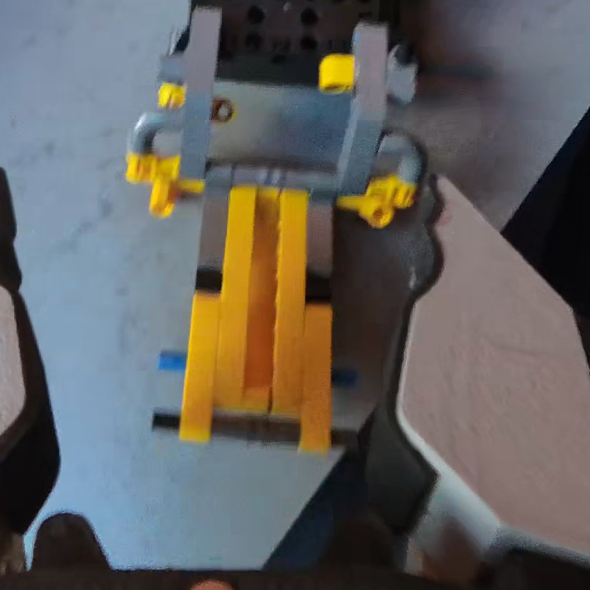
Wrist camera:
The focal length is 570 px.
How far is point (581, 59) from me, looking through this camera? 20.5 cm
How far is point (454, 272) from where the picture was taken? 10.1 cm
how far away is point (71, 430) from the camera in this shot 17.5 cm
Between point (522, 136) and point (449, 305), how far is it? 13.1 cm
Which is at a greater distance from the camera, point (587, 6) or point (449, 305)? Point (587, 6)
